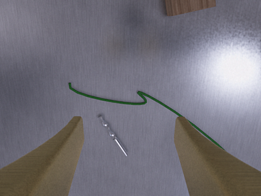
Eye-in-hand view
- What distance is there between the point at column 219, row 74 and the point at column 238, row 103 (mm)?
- 47 mm
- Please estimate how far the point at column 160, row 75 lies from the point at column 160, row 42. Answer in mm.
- 39 mm
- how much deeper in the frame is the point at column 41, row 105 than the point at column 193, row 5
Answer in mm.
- 78 mm
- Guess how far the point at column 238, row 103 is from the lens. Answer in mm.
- 267 mm
